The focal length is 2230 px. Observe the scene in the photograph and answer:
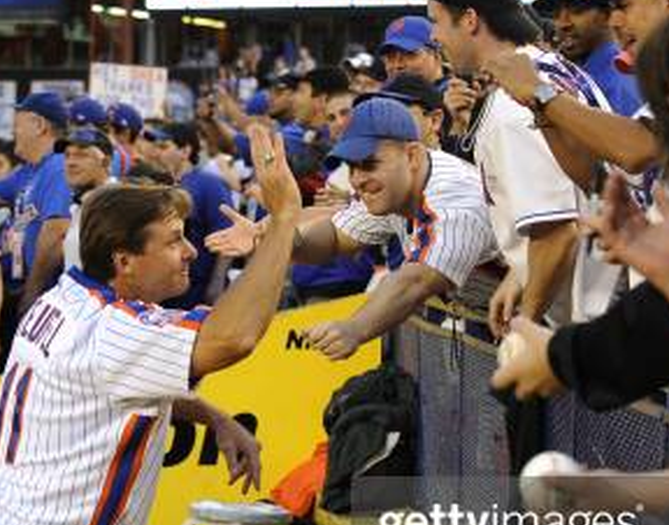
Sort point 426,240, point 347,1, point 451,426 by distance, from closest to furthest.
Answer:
1. point 426,240
2. point 451,426
3. point 347,1

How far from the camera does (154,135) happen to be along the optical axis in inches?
595

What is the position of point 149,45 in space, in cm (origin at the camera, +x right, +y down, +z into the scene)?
(-364, -428, 4406)

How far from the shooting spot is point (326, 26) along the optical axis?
141 feet

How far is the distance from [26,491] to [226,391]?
4.73 m

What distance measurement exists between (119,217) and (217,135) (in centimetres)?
1068

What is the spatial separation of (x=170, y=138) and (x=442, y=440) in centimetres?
881

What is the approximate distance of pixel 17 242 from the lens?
1155 centimetres

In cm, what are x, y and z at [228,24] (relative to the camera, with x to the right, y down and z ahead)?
(-211, -474, 4472)

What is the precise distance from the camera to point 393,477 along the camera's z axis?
793cm

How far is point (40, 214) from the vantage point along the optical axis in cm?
1091

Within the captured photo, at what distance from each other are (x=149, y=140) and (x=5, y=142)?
14.9 m

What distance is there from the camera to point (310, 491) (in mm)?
8371

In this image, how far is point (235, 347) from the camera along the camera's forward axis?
4.94m

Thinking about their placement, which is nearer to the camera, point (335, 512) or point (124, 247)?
point (124, 247)

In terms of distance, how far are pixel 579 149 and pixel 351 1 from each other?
3428cm

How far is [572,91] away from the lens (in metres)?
5.08

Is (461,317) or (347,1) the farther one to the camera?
(347,1)

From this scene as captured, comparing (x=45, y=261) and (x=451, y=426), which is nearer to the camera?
(x=451, y=426)

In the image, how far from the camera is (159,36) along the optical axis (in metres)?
46.0

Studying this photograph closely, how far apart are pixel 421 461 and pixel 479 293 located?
4.26ft

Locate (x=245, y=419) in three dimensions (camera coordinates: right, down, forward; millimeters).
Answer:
(-383, 672, 9549)

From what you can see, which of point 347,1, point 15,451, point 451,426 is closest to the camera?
point 15,451
